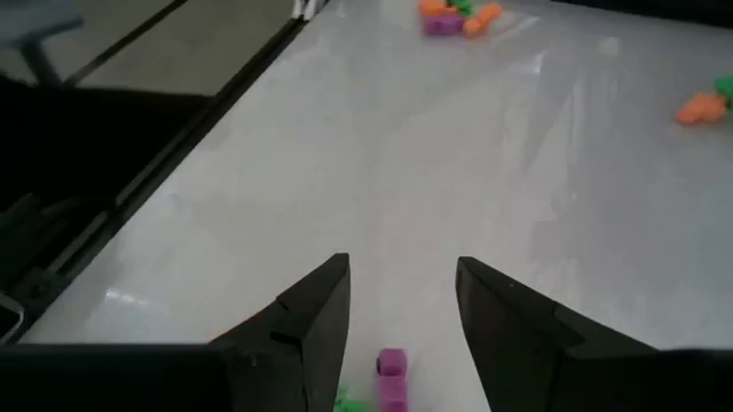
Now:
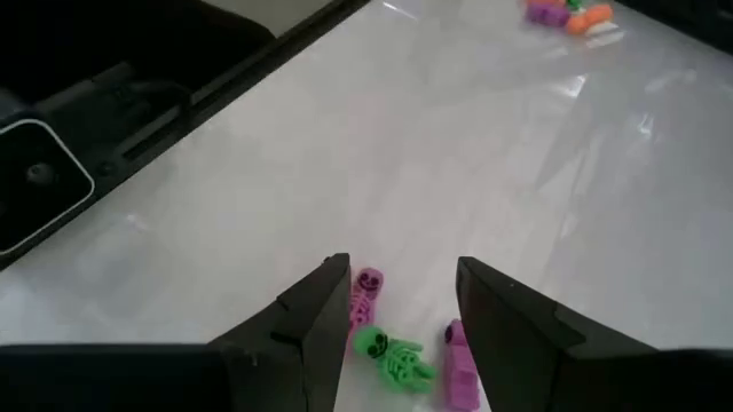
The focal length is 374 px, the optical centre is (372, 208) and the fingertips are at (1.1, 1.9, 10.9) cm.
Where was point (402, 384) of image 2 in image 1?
out of view
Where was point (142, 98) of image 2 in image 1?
[61, 217]
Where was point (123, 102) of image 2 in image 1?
[40, 227]
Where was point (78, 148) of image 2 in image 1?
[10, 281]
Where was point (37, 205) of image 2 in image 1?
out of view
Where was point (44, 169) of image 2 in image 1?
out of view
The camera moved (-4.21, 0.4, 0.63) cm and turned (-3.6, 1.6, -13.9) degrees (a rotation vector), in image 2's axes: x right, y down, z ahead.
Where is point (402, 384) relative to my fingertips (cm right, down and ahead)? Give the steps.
In image 1: out of view, so can't triangulate
Depth by eye ~ 13.7 cm
Right of the camera = (x - centre x) * depth / focal length = (402 - 372) * 13.7 / 374 = 1.1 cm
Down from the camera = (y - centre y) * depth / focal length = (384 - 208) * 13.7 / 374 = 6.4 cm
Offset = (right, down, depth) - fingertips = (1.1, 6.4, 13.7) - (1.1, 1.9, 10.9) = (0.0, 4.5, 2.8) cm
Would the fingertips close on that exact spot? no
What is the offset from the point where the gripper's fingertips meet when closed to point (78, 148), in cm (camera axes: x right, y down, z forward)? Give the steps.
In image 1: (10, 281)
Lens distortion: small
Without the rotation = (10, 281) rotated by (3.6, -1.6, 13.9) degrees = (-14, 167)
Shift in x = -14 - 78 = -92 px
Pixels from centre = -14 - 372 = -386 px
Depth = (focal length * move right - pixels from centre * move ahead) / shift = (374 * (-4.21) - (-386) * 0.63) / (-92) = (-1574.54 - (-243.18)) / (-92) = -1331.36 / (-92) = 14.5 cm
Right of the camera ~ -11.6 cm
Down from the camera ~ -2.4 cm
Offset = (right, down, depth) - fingertips = (-11.6, -2.4, 14.5) - (1.1, 1.9, 10.9) = (-12.7, -4.3, 3.6) cm
Would the fingertips close on that exact spot? no
